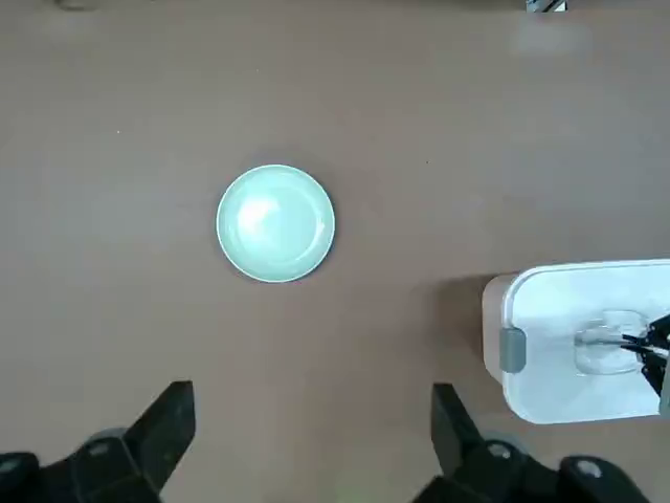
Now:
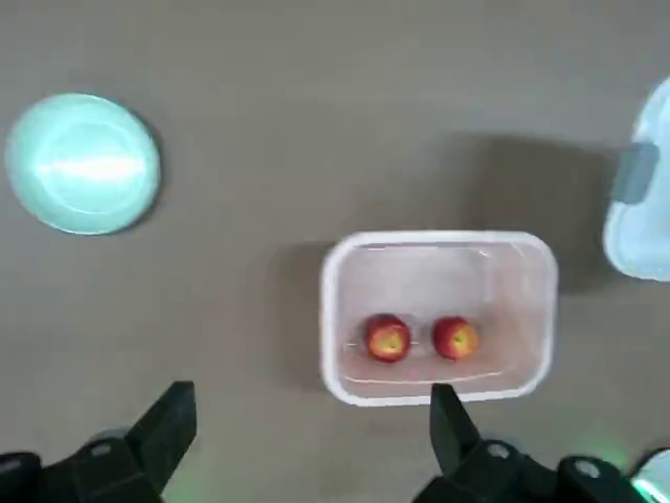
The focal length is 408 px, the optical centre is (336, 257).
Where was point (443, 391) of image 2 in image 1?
on the gripper
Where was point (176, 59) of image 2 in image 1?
[344, 131]
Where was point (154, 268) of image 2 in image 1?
[330, 307]
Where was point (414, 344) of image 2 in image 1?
hidden
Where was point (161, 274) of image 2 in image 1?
[336, 311]
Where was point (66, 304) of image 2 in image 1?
[259, 342]
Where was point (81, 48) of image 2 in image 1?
[269, 129]
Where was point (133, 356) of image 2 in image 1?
[314, 384]
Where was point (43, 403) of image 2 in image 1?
[241, 429]
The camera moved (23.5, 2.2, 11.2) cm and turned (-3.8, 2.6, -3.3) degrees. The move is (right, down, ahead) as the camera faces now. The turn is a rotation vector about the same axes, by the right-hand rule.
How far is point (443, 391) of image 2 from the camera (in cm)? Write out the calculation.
In image 1: it moves with the camera, so can't triangulate
Depth ≈ 13.0 cm
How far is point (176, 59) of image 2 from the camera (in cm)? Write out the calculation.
In image 1: (344, 131)
Lens distortion: small
Without the rotation = (344, 131) rotated by (3.8, -2.6, 3.3) degrees = (334, 101)
Disparity in x = 334 - 176 = 158 px
Pixels from centre = 334 - 336 = -2 px
Depth = (focal length × move right - pixels from centre × move ahead) / disparity = (408 × 23.5 - (-2) × 11.2) / 158 = (9588 - (-22.4)) / 158 = 9610.4 / 158 = 60.8 cm
